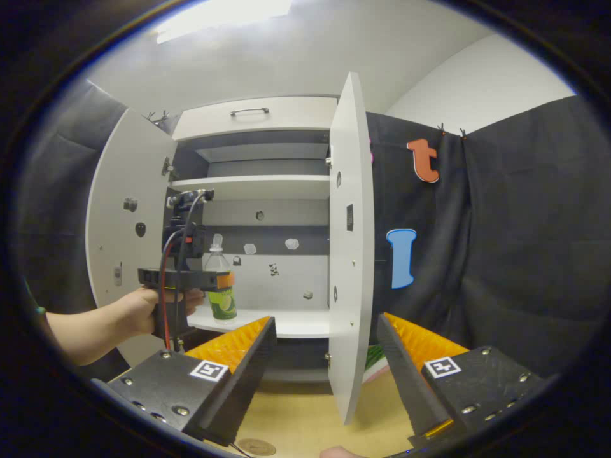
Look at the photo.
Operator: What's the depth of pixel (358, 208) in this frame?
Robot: 23.6 cm.
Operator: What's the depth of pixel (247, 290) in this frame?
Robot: 73.6 cm.
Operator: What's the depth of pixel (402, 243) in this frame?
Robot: 82.8 cm.
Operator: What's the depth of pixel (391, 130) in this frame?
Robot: 84.6 cm.
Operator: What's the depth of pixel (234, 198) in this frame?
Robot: 70.0 cm.
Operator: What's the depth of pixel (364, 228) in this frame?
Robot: 21.9 cm.
